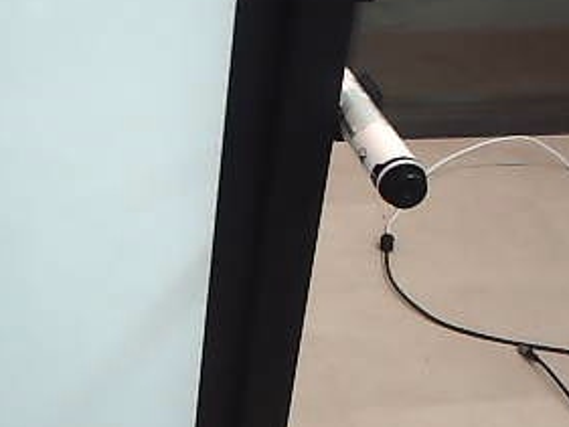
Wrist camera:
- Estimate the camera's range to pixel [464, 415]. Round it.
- 150 centimetres
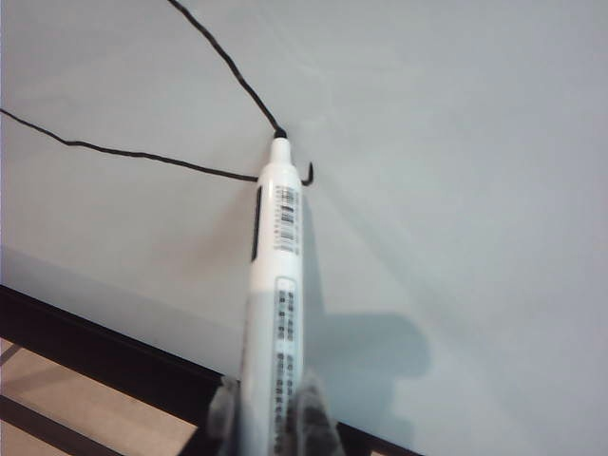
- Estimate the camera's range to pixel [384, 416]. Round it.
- 25 centimetres
